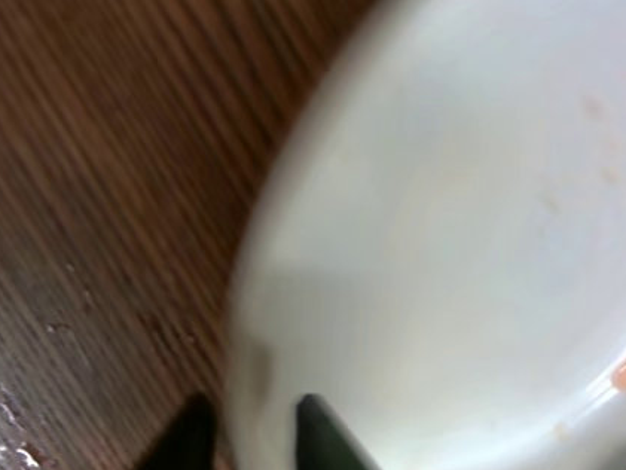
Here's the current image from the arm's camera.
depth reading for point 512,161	6 in.
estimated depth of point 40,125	5 in.
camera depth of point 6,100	5 in.
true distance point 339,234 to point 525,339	3 in.
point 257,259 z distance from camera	6 in.
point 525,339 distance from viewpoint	6 in.
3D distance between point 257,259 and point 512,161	3 in.
